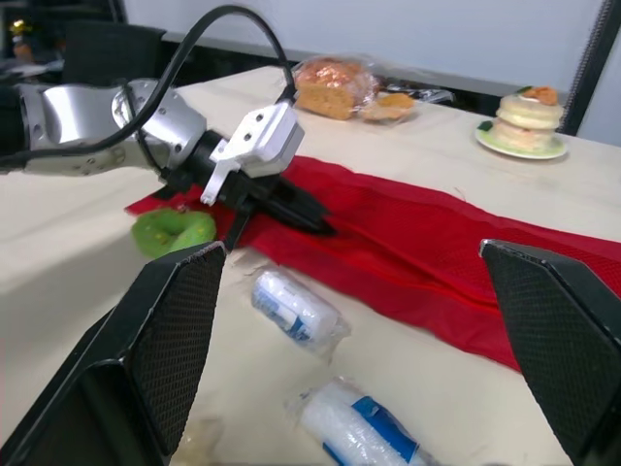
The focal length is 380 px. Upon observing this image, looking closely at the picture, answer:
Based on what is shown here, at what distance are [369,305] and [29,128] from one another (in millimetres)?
270

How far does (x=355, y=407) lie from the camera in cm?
20.7

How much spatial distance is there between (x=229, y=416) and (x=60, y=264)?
0.713 feet

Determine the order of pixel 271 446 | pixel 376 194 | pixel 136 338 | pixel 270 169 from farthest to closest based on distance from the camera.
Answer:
pixel 376 194
pixel 270 169
pixel 271 446
pixel 136 338

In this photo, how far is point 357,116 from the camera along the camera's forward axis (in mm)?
634

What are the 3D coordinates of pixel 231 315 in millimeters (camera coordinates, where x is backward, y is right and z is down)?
(-285, -61, 63)

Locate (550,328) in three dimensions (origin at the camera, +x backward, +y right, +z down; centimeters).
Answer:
(-7.2, 4.6, 1.9)

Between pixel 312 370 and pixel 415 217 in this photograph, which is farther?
pixel 415 217

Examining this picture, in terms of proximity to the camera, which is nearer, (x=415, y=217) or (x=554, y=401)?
(x=554, y=401)

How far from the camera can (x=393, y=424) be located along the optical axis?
0.662 feet

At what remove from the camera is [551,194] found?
43.7cm

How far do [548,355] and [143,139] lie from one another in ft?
0.97

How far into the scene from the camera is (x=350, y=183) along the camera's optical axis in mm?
416

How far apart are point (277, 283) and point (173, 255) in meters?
0.20

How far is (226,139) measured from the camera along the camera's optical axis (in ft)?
1.06

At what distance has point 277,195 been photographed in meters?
0.34

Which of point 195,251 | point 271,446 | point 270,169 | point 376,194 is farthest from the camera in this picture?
point 376,194

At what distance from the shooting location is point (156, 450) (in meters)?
0.06

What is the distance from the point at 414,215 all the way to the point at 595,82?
0.57m

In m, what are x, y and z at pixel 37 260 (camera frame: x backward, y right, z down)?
(-0.333, -0.244, 0.026)

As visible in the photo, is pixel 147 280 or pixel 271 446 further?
pixel 271 446

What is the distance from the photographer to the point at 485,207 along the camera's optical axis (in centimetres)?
40.8
